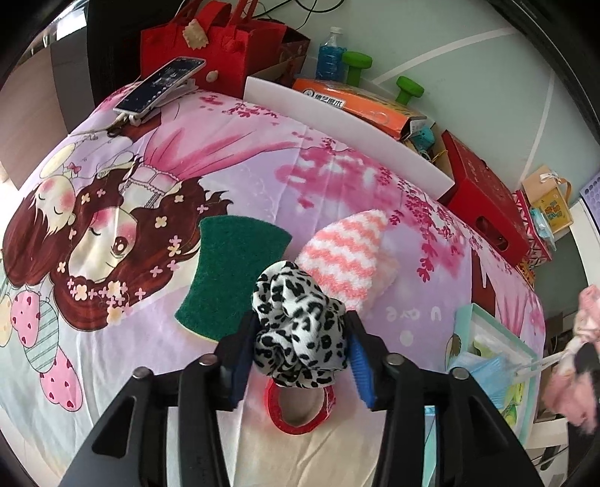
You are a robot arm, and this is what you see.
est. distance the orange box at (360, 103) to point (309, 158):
16.0 cm
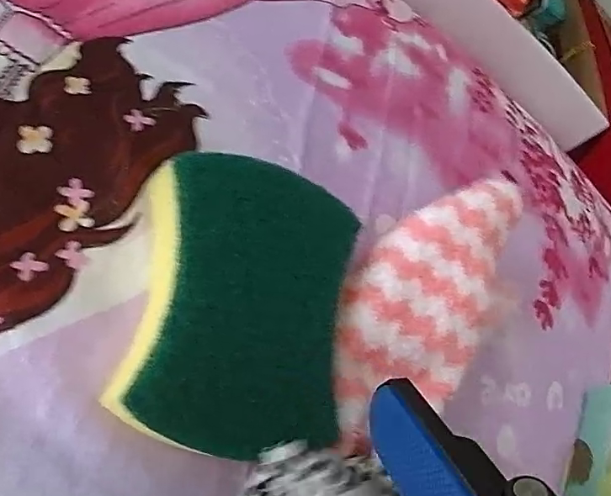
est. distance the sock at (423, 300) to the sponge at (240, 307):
7.6 cm
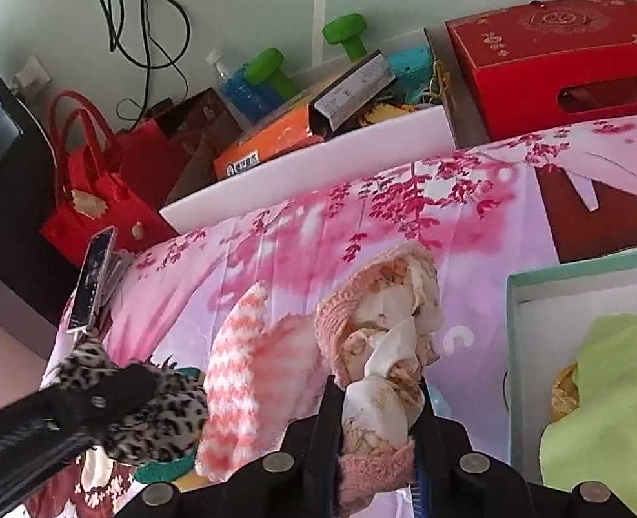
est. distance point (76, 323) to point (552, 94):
68.9 cm
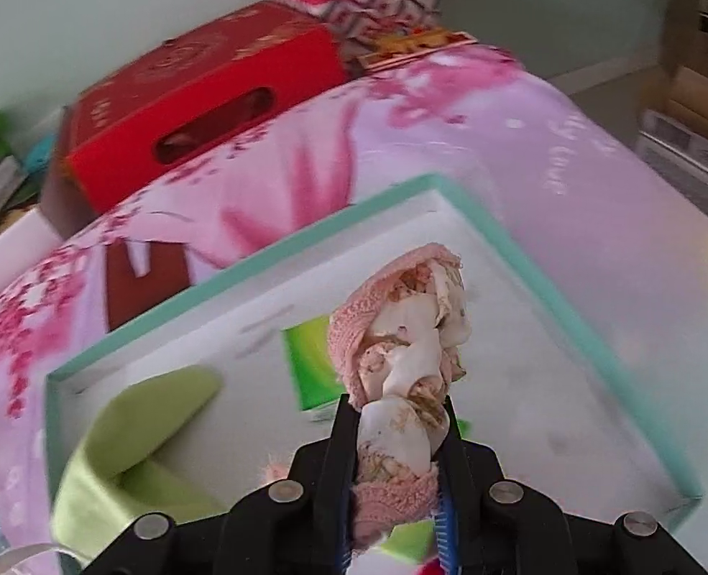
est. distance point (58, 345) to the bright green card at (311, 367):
23.6 cm
